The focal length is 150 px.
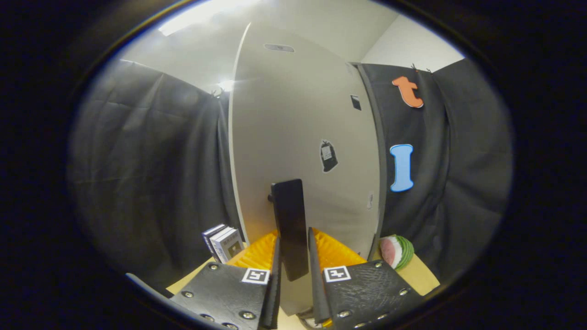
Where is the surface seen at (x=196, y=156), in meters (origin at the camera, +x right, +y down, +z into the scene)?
(-0.626, -0.099, 0.774)

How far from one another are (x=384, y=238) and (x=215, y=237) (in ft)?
2.828

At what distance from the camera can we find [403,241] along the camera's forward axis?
504 mm

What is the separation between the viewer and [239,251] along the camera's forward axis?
599 mm

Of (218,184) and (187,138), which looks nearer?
(187,138)

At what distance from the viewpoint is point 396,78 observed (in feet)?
1.947

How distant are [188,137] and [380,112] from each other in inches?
44.31

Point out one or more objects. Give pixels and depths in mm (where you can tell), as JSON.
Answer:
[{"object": "small black sticker", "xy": [328, 156]}, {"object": "toy watermelon slice", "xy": [396, 251], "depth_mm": 464}]

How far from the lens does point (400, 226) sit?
70.1 cm

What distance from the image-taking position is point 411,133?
624mm

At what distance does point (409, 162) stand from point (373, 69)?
69.5 cm

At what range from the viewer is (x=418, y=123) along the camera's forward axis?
1.954 ft

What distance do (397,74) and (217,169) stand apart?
1.399m

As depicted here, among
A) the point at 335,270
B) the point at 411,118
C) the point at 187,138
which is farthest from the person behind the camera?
the point at 187,138

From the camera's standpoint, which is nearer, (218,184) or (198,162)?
(198,162)

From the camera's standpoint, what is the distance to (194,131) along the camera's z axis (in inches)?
29.76

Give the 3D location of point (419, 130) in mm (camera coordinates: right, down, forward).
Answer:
(681, -257, 601)

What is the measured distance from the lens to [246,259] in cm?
8.6
